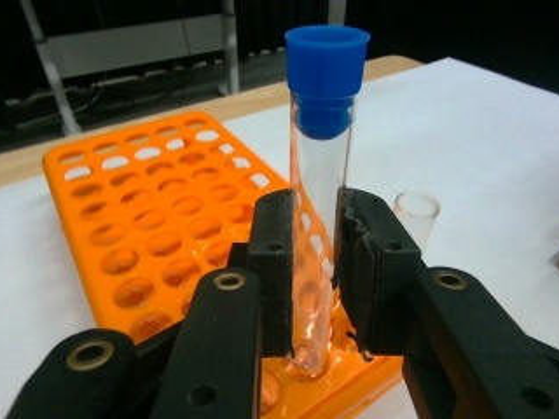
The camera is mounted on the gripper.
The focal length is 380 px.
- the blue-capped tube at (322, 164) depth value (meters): 0.07
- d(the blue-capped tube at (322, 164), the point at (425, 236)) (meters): 0.08
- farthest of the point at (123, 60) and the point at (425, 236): point at (123, 60)
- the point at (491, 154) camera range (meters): 0.36
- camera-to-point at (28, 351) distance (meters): 0.20
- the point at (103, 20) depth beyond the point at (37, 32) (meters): 0.36
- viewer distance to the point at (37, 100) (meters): 1.86
